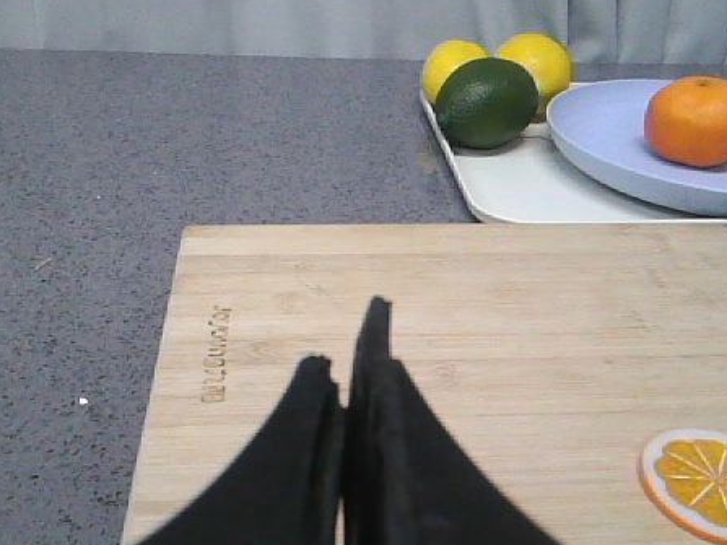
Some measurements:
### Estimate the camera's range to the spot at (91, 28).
76.4 cm

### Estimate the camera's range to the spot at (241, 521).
7.2 cm

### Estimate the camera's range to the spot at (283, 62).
78.1 cm

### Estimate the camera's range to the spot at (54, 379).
36.8 cm

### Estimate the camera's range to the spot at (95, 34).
76.8 cm

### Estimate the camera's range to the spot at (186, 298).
39.9 cm

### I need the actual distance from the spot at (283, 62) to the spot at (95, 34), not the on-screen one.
18.4 cm

